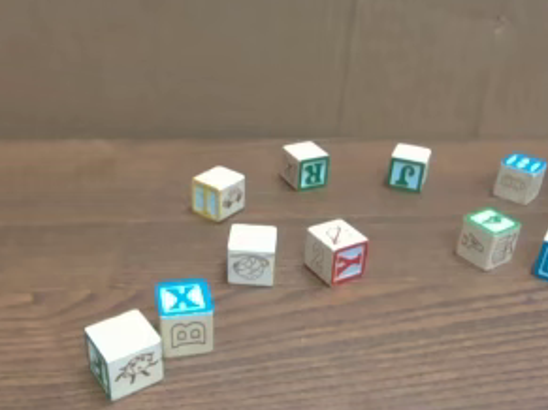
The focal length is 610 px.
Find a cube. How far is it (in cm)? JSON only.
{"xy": [121, 337], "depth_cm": 31.5}
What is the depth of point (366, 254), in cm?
41.1
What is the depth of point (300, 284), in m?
0.411
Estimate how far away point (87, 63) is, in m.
0.585
